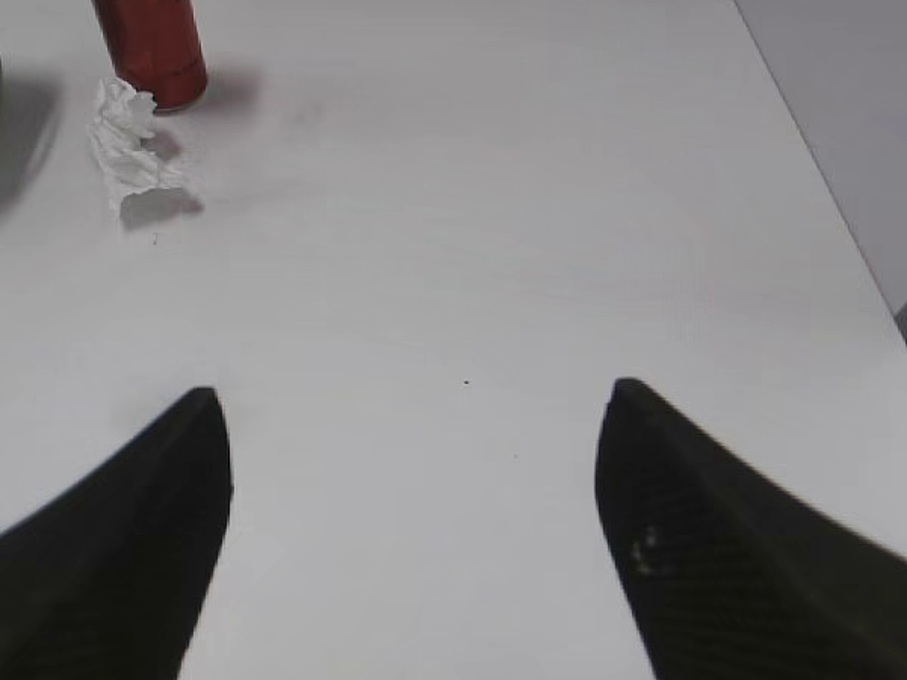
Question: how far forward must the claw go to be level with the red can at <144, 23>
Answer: approximately 35.8 centimeters

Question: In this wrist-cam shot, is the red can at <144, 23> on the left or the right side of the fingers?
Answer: left

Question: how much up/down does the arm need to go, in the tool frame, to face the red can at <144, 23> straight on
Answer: 3.5 centimeters up

